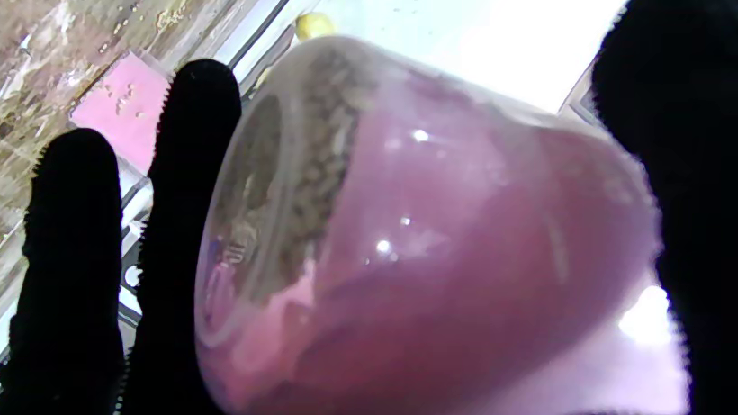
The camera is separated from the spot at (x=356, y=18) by 53 cm.
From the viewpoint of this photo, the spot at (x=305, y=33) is 52 cm away.
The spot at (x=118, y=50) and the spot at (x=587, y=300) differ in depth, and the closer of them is the spot at (x=587, y=300).
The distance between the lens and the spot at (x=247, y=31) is 51 cm.
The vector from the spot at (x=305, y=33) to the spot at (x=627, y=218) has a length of 49 cm.
